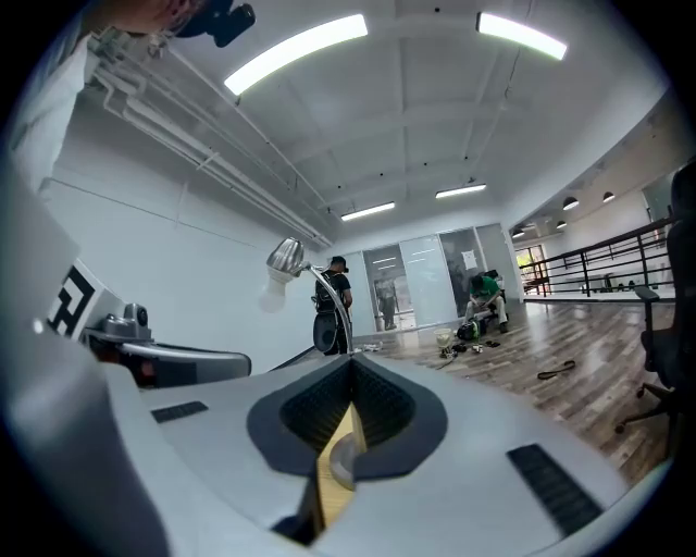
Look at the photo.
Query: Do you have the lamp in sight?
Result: yes
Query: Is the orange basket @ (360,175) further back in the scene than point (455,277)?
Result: can't see any orange basket
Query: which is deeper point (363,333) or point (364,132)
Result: point (363,333)
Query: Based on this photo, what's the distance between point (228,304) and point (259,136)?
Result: 279 cm
